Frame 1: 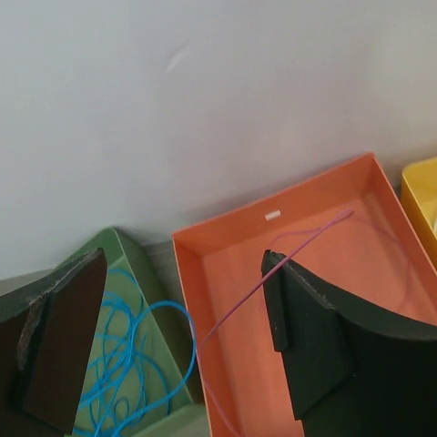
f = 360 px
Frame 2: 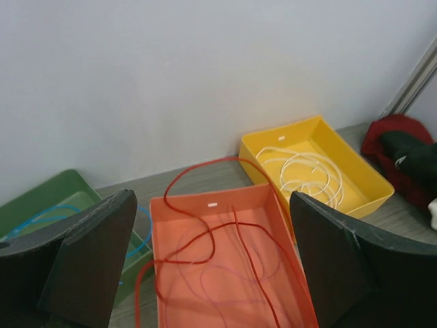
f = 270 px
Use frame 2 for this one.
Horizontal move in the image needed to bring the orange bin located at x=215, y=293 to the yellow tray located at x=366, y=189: right.
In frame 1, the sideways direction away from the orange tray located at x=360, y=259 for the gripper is left.
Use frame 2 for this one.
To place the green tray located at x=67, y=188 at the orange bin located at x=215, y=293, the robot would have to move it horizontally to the right in the image.
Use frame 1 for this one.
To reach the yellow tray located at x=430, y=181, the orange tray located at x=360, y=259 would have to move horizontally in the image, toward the right.
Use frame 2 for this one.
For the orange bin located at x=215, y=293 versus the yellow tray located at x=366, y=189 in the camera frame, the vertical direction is down.
